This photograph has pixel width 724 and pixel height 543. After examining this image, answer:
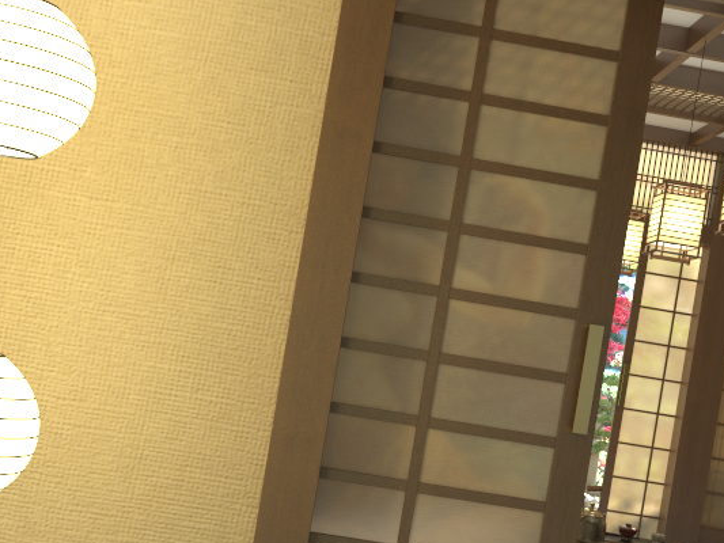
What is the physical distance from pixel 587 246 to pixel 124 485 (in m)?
1.40

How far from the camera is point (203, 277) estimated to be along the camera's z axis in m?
3.16

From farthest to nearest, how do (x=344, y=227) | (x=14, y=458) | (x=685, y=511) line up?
(x=685, y=511), (x=344, y=227), (x=14, y=458)

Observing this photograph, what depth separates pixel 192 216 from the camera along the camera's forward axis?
3.17 m

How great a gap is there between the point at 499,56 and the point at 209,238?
37.0 inches

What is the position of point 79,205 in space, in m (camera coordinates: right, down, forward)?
(-0.73, -0.17, 3.16)

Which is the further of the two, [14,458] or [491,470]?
[491,470]

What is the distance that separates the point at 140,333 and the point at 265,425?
0.40m

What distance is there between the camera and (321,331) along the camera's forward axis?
3.11 metres

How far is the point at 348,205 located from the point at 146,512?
954mm

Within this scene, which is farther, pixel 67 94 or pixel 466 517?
pixel 466 517

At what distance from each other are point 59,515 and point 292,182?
1.05 m

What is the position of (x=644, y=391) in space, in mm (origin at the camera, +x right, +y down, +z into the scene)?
(2052, 872, 8647)

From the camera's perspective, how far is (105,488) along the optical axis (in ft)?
10.2

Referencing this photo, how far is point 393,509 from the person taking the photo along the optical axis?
327 centimetres

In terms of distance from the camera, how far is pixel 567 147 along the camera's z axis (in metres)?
3.33

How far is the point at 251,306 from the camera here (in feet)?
10.4

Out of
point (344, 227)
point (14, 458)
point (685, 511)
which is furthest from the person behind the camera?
point (685, 511)

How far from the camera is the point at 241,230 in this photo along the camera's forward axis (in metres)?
3.17

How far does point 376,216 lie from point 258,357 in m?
0.51

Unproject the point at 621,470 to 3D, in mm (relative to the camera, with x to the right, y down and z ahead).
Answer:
(1882, 1442, 8609)

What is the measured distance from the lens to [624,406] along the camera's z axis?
8630 millimetres

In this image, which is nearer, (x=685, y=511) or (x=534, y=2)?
(x=534, y=2)
